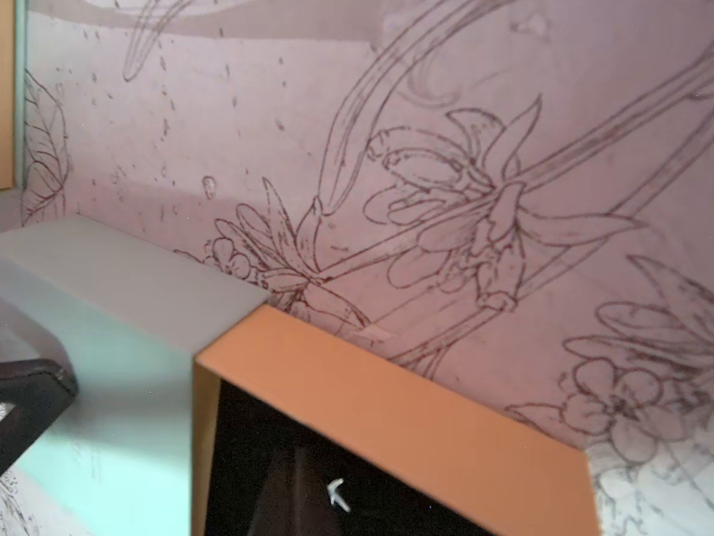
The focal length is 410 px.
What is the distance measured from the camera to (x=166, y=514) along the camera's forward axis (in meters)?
0.11

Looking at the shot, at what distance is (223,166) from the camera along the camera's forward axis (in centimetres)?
11.2

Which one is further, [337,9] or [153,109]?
[153,109]

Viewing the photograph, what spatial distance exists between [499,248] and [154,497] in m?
0.11

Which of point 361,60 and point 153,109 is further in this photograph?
point 153,109

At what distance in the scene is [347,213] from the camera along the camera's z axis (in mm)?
103

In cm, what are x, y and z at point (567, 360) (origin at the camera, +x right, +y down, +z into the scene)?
(4.4, 1.8, 9.7)

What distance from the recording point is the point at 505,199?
0.09 metres

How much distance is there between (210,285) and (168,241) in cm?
2.7

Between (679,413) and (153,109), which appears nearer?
(679,413)

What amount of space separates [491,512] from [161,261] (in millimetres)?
105

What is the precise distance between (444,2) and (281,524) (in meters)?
0.10

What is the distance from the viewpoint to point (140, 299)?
104 mm

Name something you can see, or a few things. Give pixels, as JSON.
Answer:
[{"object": "silver earring", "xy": [336, 497]}]

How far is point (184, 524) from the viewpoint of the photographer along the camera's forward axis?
0.363 ft

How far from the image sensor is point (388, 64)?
0.09m

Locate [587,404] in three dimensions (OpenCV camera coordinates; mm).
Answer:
(48, 27, 98)

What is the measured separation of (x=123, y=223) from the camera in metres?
0.13
